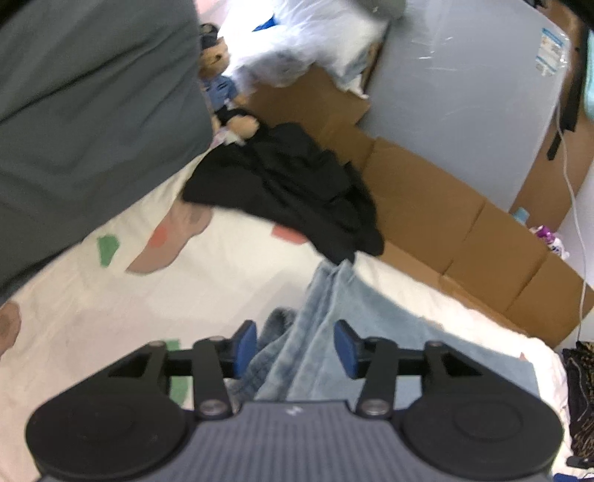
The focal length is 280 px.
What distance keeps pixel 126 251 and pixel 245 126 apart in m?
0.382

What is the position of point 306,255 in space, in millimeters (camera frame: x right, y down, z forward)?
(14, -7, 409)

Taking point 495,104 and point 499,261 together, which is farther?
point 499,261

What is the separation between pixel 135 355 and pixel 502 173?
0.717m

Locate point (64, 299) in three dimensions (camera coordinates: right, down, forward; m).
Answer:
(-0.282, 0.047, 0.245)

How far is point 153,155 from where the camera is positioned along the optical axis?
34.7cm

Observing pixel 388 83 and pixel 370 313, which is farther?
pixel 388 83

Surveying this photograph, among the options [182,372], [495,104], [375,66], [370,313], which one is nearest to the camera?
[182,372]

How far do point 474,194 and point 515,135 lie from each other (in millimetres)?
191

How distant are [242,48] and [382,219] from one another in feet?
1.701

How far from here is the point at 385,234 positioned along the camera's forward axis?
0.657m

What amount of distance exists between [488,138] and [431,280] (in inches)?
14.29

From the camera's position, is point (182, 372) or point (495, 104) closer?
point (182, 372)

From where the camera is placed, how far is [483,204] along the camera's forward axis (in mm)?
509

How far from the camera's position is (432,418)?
51mm

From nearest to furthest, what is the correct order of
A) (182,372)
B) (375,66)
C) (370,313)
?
(182,372), (370,313), (375,66)

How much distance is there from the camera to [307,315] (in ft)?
0.834

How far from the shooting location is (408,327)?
325 millimetres

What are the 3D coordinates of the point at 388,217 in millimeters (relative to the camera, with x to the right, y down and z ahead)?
(219, -103, 637)

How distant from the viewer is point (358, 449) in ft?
0.149

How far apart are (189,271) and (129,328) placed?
4.42 inches

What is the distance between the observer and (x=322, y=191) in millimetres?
517

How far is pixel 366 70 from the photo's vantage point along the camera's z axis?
1.709 feet
